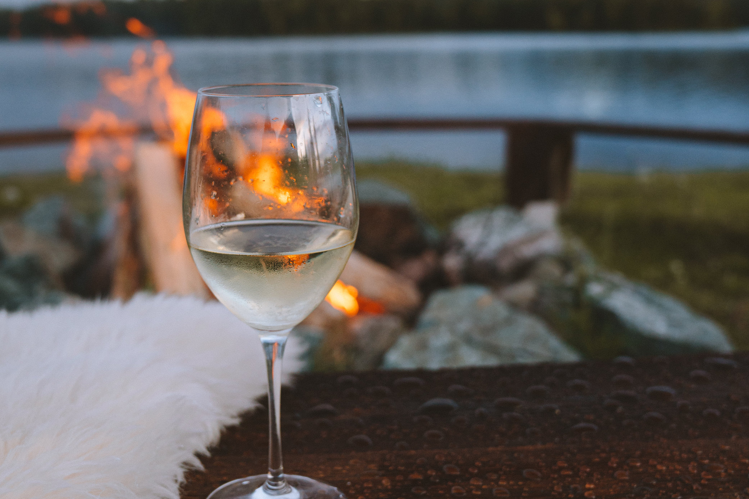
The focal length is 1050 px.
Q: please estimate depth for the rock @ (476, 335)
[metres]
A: approx. 1.74 metres
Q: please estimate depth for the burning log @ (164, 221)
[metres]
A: approx. 2.04 metres
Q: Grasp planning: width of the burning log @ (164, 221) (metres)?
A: approx. 0.08 metres
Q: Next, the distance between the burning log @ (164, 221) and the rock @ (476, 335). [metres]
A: approx. 0.66 metres
